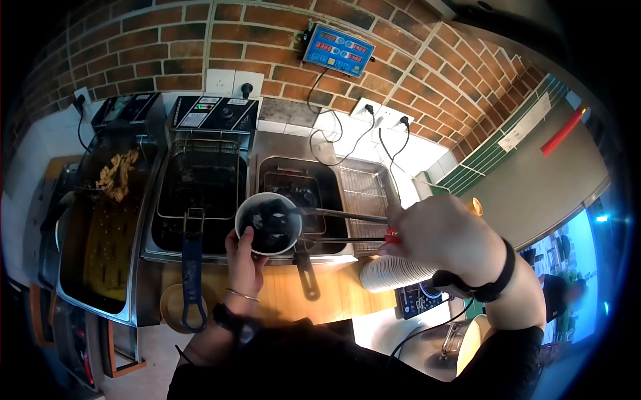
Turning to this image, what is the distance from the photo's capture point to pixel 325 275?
2.176 ft

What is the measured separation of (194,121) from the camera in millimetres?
460

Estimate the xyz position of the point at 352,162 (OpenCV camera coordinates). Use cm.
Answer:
(18.4, -19.0, 92.6)

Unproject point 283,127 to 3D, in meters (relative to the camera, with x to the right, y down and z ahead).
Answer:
(-0.109, -0.278, 0.705)

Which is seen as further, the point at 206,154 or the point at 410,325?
the point at 410,325

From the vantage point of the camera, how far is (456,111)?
66.6 cm

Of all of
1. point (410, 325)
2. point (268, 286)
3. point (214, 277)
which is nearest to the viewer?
point (214, 277)

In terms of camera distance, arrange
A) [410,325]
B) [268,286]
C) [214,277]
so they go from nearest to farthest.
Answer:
[214,277]
[268,286]
[410,325]

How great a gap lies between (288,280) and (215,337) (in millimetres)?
366

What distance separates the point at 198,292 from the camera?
0.275 metres

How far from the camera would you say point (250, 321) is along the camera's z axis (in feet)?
0.903

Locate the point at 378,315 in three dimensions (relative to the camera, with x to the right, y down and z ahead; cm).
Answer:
(24.6, 41.7, 65.7)

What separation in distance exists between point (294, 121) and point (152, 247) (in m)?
0.603

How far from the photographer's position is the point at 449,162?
36.15 inches

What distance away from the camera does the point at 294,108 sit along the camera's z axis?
25.33 inches

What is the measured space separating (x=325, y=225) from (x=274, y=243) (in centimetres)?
23.7

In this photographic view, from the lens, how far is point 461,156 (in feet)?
2.792

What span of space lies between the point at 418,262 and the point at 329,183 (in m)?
0.506

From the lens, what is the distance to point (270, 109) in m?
0.633

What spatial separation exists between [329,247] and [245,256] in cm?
36.7

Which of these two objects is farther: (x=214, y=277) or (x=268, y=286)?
(x=268, y=286)

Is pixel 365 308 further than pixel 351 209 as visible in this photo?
No

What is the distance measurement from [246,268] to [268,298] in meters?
0.310
